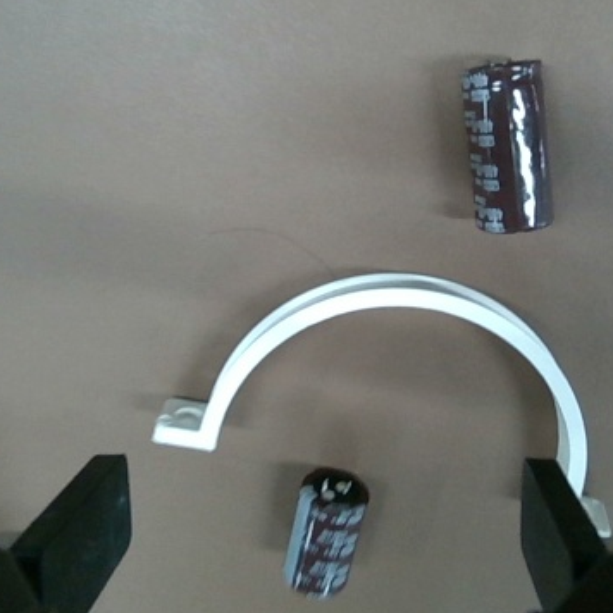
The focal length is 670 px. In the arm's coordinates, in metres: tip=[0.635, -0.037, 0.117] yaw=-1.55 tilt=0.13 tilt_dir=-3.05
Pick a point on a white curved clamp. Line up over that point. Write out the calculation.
White curved clamp: at (396, 303)
Where the gripper would land: (340, 324)
Gap right in the image ≈ 0.022 m
Gap up in the image ≈ 0.017 m
Image right, in the arm's axes = (cos(yaw), sin(yaw)) = (cos(-1.55), sin(-1.55)) = (0.021, -1.000)
Image up, in the arm's axes = (-sin(yaw), cos(yaw)) = (1.000, 0.021)
Move = gap right · image right + gap up · image up = 0.022 · (0.021, -1.000) + 0.017 · (1.000, 0.021) = (0.017, -0.022) m
Target = tip + move = (0.635, -0.037) + (0.017, -0.022) = (0.652, -0.059) m
Length of the move = √(0.017² + (-0.022)²) = 0.028 m
Lined up before moving (within 0.02 m)? 0.028 ≥ 0.02, so no
